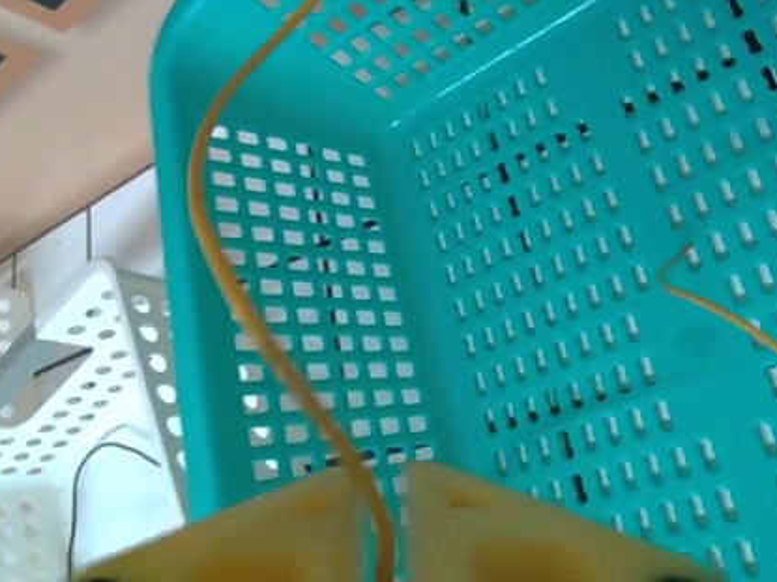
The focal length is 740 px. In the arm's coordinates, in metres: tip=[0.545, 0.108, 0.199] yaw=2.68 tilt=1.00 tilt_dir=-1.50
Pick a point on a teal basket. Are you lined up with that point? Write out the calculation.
Teal basket: pixel (519, 242)
Where the gripper would land, going straight down: (746, 492)
Error right in the picture ≈ -0.066 m
Error up in the picture ≈ 0.094 m
Picture right, in the arm's axes = (cos(yaw), sin(yaw)) = (cos(2.68), sin(2.68)) = (-0.895, 0.445)
Picture up, in the arm's axes = (-sin(yaw), cos(yaw)) = (-0.445, -0.895)
Move = error right × picture right + error up × picture up = -0.066 × (-0.895, 0.445) + 0.094 × (-0.445, -0.895) = (0.017, -0.113) m
Goal = tip + move = (0.545, 0.108) + (0.017, -0.113) = (0.562, -0.005) m
Length of the move = √(0.017² + (-0.113)²) = 0.114 m
Lined up (within 0.02 m)? 0.114 ≥ 0.02, so no
